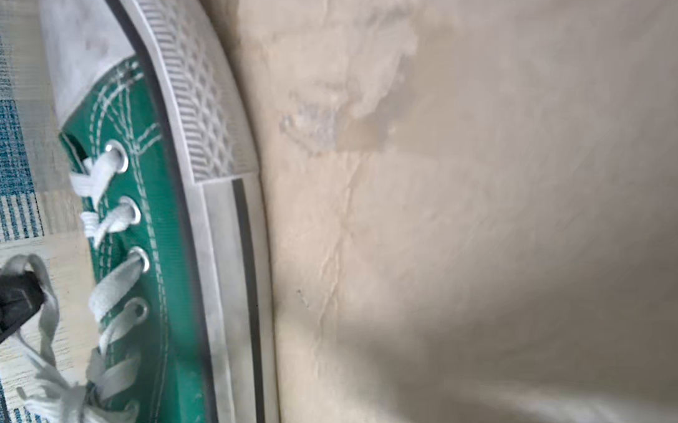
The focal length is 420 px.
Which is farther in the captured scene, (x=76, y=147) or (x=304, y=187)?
(x=76, y=147)

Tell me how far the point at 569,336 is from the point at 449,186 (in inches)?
1.23

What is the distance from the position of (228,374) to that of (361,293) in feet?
0.169

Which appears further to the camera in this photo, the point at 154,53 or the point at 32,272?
the point at 32,272

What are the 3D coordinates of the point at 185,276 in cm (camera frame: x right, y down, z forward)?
(-4.7, 1.8, 12.1)

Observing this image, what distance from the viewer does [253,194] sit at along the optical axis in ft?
0.416

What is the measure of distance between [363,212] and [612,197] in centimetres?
4.8

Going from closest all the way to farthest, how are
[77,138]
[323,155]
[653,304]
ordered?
[653,304]
[323,155]
[77,138]

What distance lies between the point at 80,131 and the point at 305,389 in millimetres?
114

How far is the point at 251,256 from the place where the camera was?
125mm

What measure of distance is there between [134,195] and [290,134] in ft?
0.179

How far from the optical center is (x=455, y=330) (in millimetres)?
88

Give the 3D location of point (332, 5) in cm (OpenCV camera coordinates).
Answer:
(-0.3, -4.2, 10.2)

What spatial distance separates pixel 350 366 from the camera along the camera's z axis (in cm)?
11.2

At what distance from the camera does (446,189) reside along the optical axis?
0.283 ft

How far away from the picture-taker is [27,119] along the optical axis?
516 mm

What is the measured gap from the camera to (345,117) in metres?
0.103

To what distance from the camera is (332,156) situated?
107 millimetres

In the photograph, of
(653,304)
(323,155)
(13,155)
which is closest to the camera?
(653,304)

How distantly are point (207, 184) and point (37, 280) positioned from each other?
94mm

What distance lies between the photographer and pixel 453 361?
0.292 ft

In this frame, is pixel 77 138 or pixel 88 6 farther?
pixel 77 138

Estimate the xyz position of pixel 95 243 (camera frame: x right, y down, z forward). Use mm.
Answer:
(-89, 11, 142)
